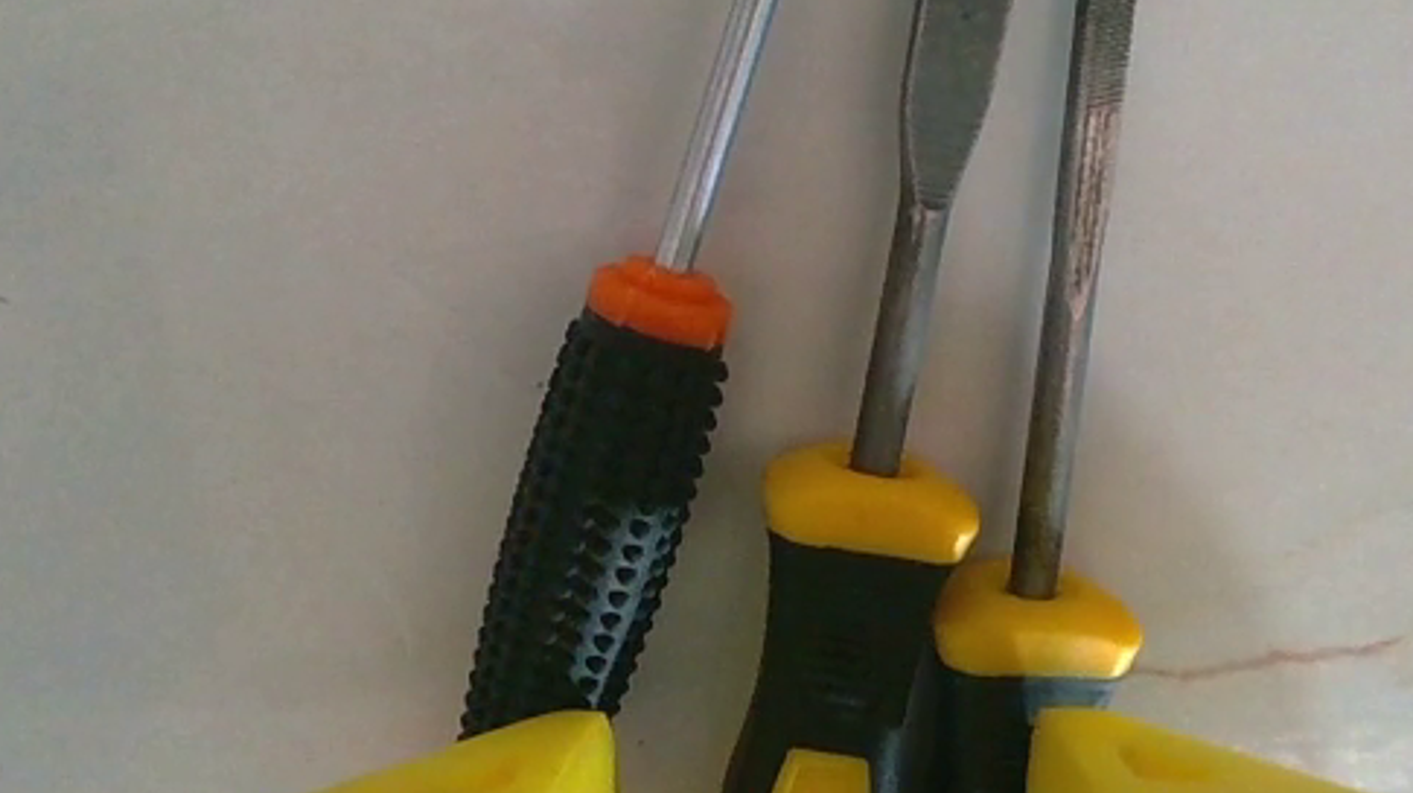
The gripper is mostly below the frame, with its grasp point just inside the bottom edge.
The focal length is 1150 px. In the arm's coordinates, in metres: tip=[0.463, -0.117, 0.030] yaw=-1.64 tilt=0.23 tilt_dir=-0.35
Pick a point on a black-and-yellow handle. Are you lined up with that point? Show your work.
Black-and-yellow handle: pixel (863, 546)
Going straight down, the gripper lands at: (816, 769)
Offset right in the picture ≈ 0.005 m
Offset up in the picture ≈ 0.020 m
Picture right, in the arm's axes = (cos(yaw), sin(yaw)) = (cos(-1.64), sin(-1.64)) = (-0.069, -0.998)
Picture up, in the arm's axes = (-sin(yaw), cos(yaw)) = (0.998, -0.069)
Move = offset right × picture right + offset up × picture up = 0.005 × (-0.069, -0.998) + 0.020 × (0.998, -0.069) = (0.020, -0.006) m
Target = tip + move = (0.463, -0.117) + (0.020, -0.006) = (0.483, -0.123) m
Length of the move = √(0.020² + (-0.006)²) = 0.021 m
Lined up (within 0.02 m)? 0.021 ≥ 0.02, so no
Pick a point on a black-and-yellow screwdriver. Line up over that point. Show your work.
Black-and-yellow screwdriver: pixel (1032, 637)
Going straight down, the gripper lands at: (816, 769)
Offset right in the picture ≈ 0.017 m
Offset up in the picture ≈ 0.012 m
Picture right, in the arm's axes = (cos(yaw), sin(yaw)) = (cos(-1.64), sin(-1.64)) = (-0.069, -0.998)
Picture up, in the arm's axes = (-sin(yaw), cos(yaw)) = (0.998, -0.069)
Move = offset right × picture right + offset up × picture up = 0.017 × (-0.069, -0.998) + 0.012 × (0.998, -0.069) = (0.011, -0.018) m
Target = tip + move = (0.463, -0.117) + (0.011, -0.018) = (0.474, -0.135) m
Length of the move = √(0.011² + (-0.018)²) = 0.021 m
Lined up before the move (within 0.02 m)? 0.021 ≥ 0.02, so no
